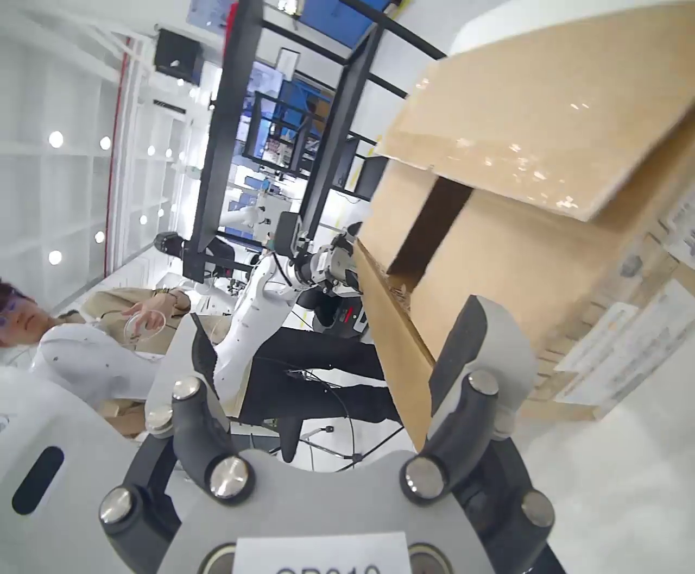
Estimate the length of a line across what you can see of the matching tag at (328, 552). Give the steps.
True span ≈ 3.2 cm
Opposite edges: (235, 552), (408, 552)
Span in pixels = 408 - 235 = 173 px
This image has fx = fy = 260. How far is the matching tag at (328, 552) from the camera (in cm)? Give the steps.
Depth = focal length * true span / span in pixels = 260 * 3.2 / 173 = 4.8 cm
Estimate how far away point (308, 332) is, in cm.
98.0
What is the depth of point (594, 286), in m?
0.126
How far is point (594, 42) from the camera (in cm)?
12.5
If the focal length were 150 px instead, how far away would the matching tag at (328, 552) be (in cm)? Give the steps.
Depth = focal length * true span / span in pixels = 150 * 3.2 / 173 = 2.8 cm
